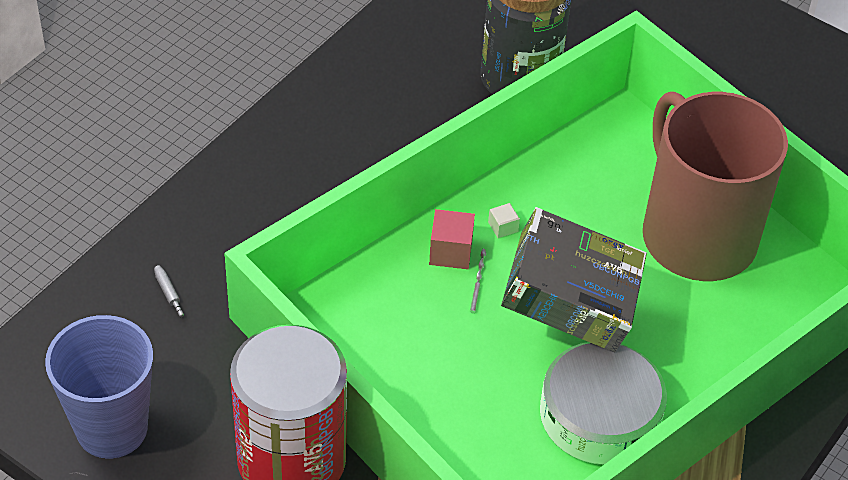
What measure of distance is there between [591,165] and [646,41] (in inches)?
4.21

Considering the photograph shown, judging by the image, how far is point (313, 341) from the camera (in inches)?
44.18

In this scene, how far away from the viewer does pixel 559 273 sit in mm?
1203

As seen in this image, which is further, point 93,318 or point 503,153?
point 503,153

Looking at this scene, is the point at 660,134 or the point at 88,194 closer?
the point at 660,134

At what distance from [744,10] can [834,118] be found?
0.138 metres

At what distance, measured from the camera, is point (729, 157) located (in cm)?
131.8

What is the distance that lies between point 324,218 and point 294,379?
179 millimetres

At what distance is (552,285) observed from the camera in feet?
3.916

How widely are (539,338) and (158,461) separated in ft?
0.939

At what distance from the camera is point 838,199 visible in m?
1.284

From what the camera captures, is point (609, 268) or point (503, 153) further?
point (503, 153)

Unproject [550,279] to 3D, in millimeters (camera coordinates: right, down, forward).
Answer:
(87, 27, 1197)

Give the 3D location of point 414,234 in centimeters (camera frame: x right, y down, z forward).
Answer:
(-0.7, -0.4, 132.1)

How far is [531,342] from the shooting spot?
4.137ft

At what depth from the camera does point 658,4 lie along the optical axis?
1.498 meters

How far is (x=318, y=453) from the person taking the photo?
1.129 meters

